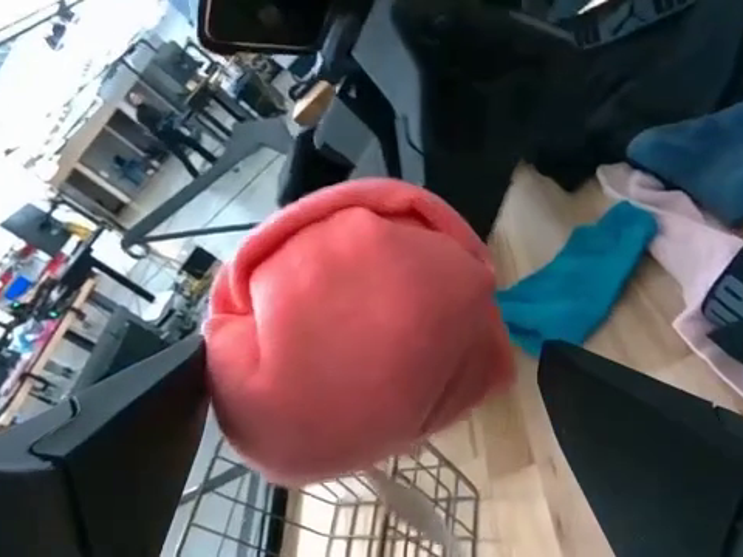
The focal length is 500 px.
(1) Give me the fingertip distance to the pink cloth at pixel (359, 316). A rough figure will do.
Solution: Approx. 2 cm
